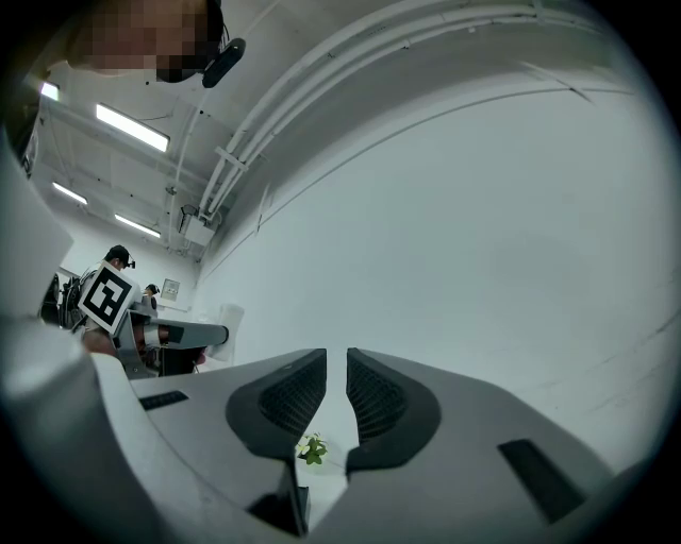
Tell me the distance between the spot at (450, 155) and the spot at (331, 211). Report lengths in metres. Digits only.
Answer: 0.591
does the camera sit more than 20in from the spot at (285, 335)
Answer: yep
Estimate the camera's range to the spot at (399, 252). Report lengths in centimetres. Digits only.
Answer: 49.6
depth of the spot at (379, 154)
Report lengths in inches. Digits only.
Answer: 28.1
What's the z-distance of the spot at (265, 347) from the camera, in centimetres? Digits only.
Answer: 78.3
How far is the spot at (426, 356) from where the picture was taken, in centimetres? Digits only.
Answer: 35.0
